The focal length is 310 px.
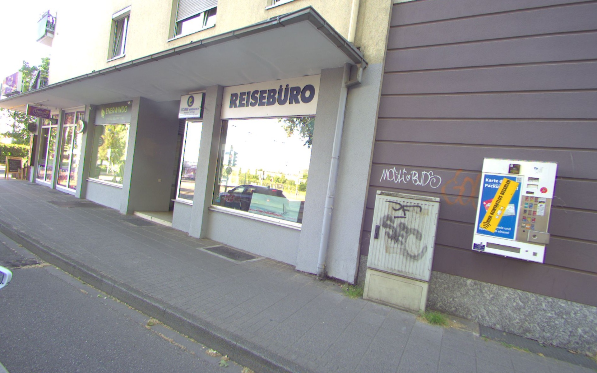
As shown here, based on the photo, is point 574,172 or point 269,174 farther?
point 269,174

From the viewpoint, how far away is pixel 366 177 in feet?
14.2

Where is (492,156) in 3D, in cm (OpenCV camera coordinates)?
(231, -44, 368)

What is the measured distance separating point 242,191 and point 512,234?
6897mm

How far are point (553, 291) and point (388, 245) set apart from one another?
1.77m

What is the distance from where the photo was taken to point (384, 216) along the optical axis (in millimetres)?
3919

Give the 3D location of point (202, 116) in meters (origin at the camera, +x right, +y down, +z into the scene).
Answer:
(-2.13, -1.65, 6.71)

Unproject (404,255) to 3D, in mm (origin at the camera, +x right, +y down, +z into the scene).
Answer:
(1297, 725, 3781)

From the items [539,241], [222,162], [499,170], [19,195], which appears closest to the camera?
[539,241]

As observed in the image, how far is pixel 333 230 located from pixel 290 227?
0.91 m

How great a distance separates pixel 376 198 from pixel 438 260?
110cm

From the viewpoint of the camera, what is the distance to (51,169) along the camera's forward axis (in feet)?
42.8

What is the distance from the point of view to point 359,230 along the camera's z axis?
433 centimetres

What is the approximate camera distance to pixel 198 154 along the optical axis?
6995mm

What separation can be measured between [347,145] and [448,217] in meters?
1.67

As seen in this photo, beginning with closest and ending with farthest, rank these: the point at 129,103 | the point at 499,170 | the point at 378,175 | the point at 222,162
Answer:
the point at 499,170, the point at 378,175, the point at 222,162, the point at 129,103

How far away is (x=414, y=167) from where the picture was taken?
4135 millimetres

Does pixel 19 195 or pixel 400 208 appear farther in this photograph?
pixel 19 195

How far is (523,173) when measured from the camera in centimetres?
332

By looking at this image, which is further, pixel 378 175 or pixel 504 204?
pixel 378 175

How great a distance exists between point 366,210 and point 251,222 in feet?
7.93

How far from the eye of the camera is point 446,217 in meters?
3.89

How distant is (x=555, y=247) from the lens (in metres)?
3.37
